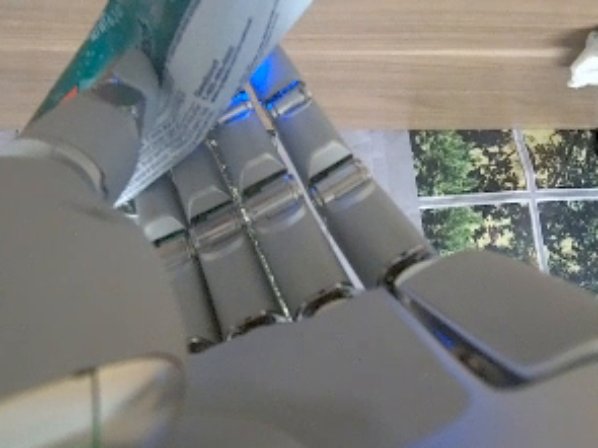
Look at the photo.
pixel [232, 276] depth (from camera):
0.117 m
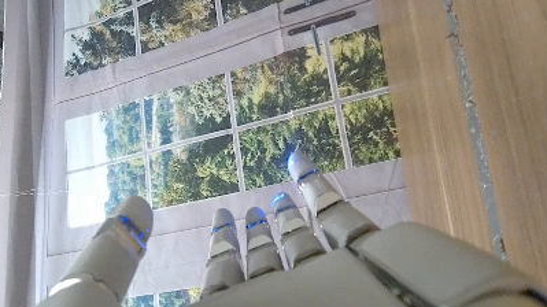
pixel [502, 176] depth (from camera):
0.244 m
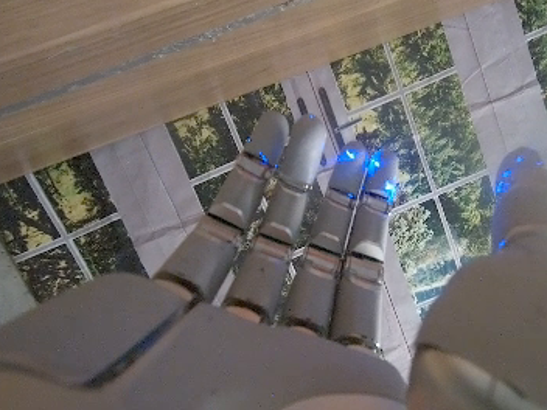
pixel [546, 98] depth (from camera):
0.615 m
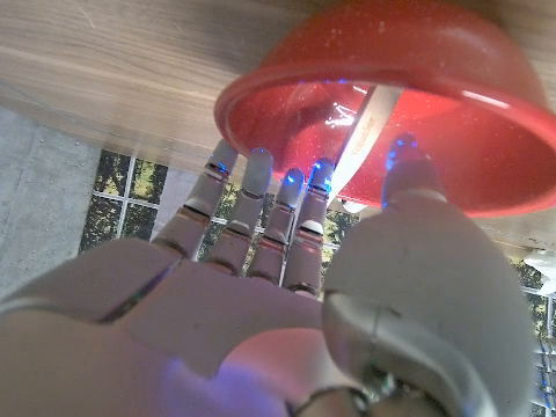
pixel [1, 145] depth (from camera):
0.639 m
